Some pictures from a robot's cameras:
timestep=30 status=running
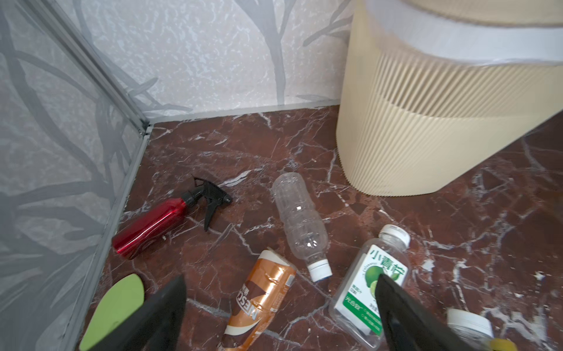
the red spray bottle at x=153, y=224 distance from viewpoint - 334 mm.
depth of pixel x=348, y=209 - 367 mm.
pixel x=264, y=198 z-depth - 390 mm.
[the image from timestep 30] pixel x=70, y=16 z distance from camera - 358 mm.
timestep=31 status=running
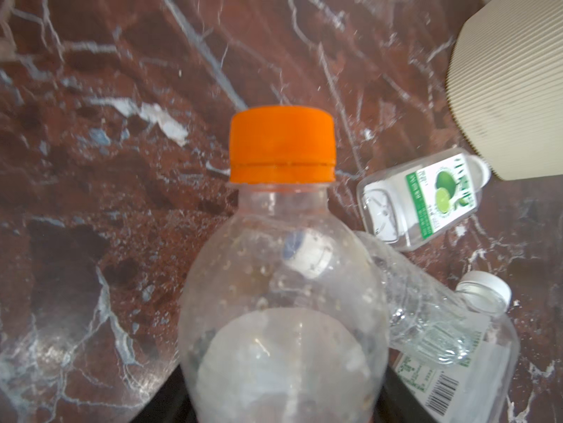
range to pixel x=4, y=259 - 118 mm.
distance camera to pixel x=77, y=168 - 134 mm.
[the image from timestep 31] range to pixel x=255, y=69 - 189 mm.
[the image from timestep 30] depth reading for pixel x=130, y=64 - 433 mm.
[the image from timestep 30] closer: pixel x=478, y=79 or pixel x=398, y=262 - Pixel x=478, y=79.
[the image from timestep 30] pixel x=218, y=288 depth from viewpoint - 315 mm.
